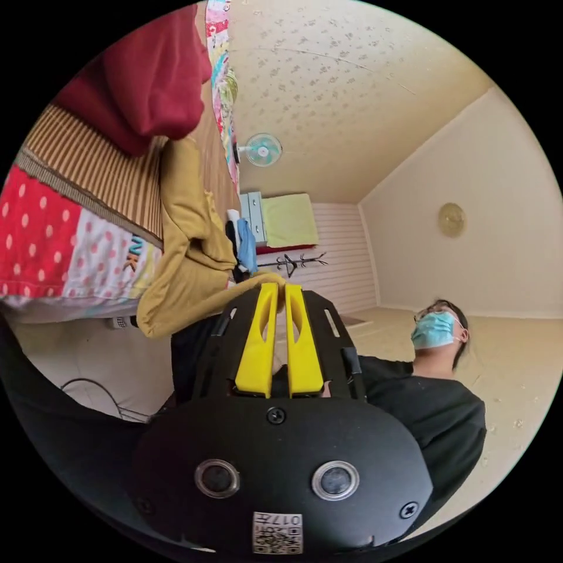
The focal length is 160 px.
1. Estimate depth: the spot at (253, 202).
Around 2.922 metres.
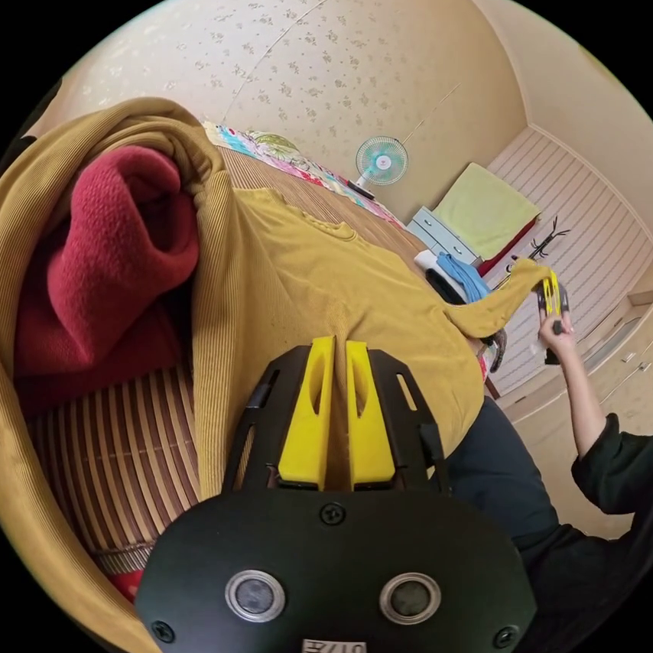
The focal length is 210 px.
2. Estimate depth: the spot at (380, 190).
Around 2.201 metres.
